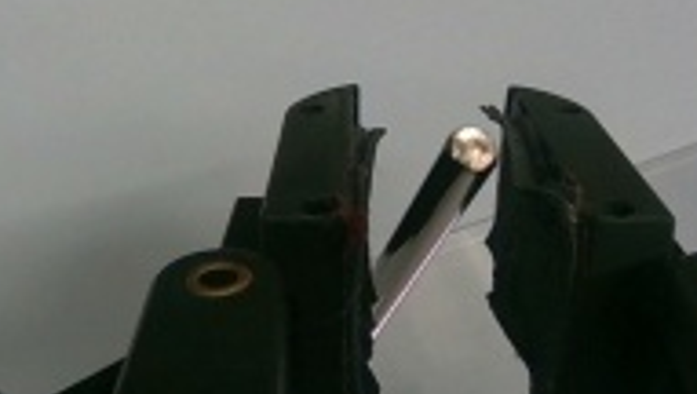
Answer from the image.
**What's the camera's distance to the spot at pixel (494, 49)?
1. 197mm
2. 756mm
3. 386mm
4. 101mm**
1

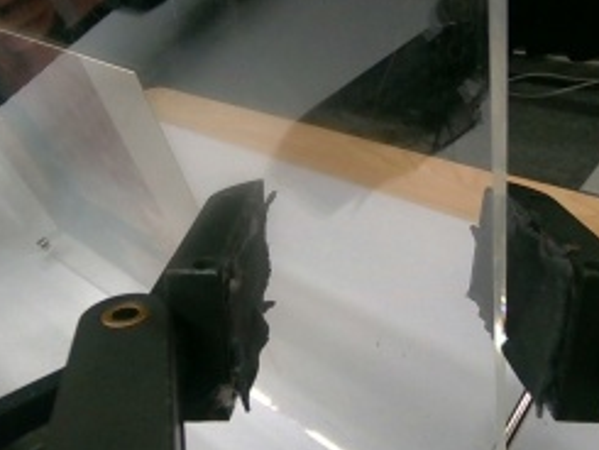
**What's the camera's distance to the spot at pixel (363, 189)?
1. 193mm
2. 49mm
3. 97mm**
3

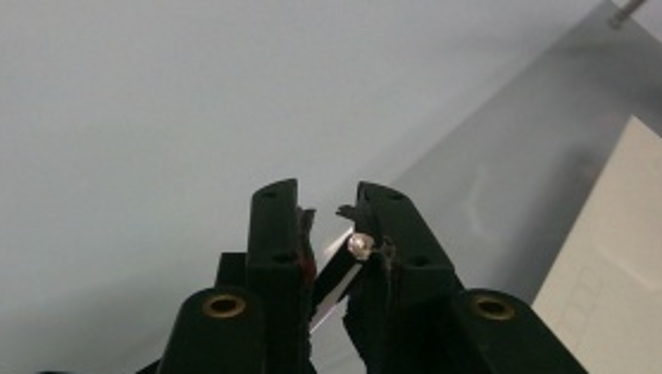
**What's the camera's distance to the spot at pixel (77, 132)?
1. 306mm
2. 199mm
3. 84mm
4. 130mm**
2

